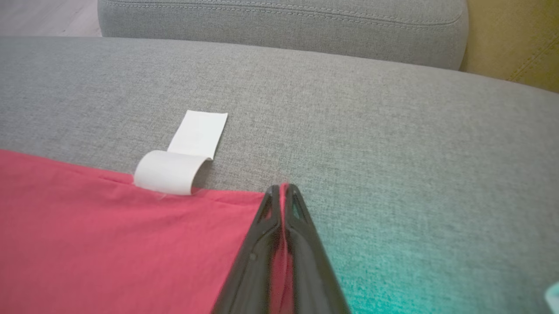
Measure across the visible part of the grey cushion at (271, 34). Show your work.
Real size ~ 50.4 cm
Edge pixels: (102, 34), (467, 34)
Size in pixels = 467 - 102 = 365 px
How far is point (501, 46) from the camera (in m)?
0.238
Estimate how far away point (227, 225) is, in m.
0.092
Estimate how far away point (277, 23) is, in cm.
25.8
